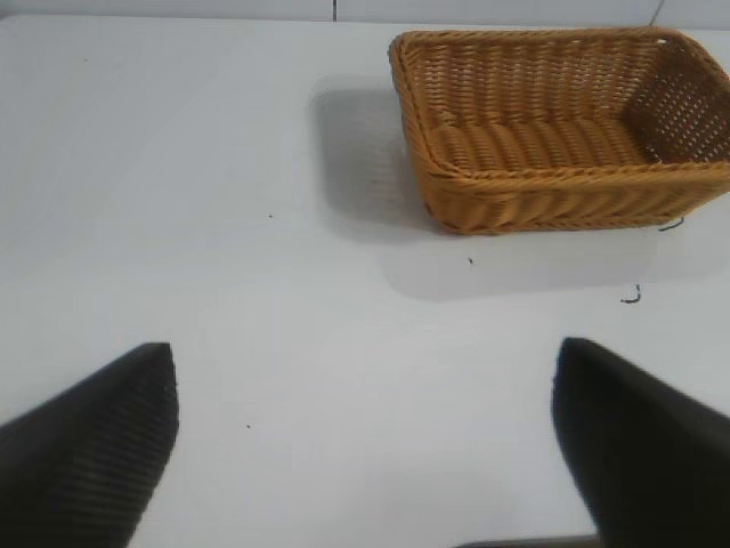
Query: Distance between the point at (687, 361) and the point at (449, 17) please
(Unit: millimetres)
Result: 460
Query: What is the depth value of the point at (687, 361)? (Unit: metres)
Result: 0.422
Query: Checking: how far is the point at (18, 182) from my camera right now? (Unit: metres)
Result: 0.482
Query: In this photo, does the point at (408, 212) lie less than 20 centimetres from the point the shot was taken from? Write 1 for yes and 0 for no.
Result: 0
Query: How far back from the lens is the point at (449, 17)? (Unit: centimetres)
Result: 68.6
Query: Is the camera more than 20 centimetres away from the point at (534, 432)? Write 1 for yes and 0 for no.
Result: 1
